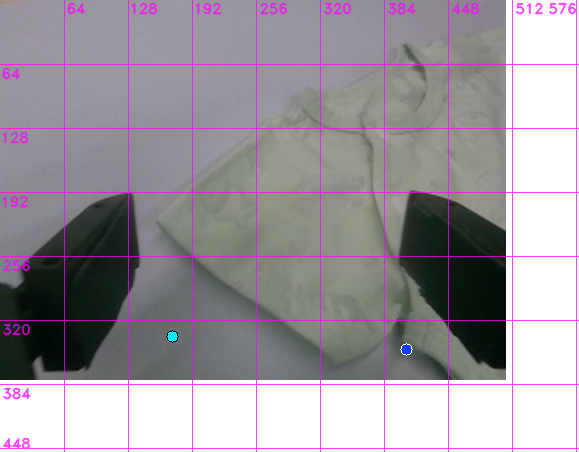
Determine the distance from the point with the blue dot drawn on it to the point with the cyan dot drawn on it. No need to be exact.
around 3in
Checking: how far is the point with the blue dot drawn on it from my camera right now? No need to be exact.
around 5in
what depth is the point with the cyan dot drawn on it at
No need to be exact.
around 5in
